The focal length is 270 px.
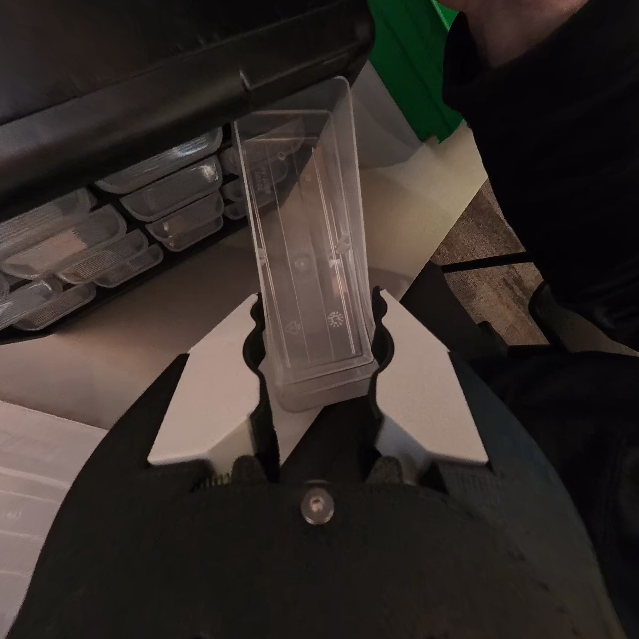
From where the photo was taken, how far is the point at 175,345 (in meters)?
0.28

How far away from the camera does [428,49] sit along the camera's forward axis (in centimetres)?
27.9

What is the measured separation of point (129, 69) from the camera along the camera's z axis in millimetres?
83

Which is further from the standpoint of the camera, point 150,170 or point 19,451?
point 19,451

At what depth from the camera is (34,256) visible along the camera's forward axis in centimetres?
12.8

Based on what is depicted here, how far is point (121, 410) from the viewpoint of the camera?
0.27 meters

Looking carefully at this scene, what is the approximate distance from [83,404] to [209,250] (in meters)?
0.19

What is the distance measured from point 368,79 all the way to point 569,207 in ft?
0.99

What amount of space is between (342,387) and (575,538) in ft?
0.40

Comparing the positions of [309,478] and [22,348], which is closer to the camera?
[22,348]

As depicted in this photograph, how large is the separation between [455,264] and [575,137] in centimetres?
80.4

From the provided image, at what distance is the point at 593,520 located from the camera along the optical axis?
204 millimetres

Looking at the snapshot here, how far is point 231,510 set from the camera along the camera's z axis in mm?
49

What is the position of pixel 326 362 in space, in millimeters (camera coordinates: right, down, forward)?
(4, 26, 165)

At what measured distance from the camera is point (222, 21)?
0.296 feet

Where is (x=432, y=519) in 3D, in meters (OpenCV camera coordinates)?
(0.020, 0.035, 0.047)

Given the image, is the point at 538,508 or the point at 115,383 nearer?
the point at 538,508
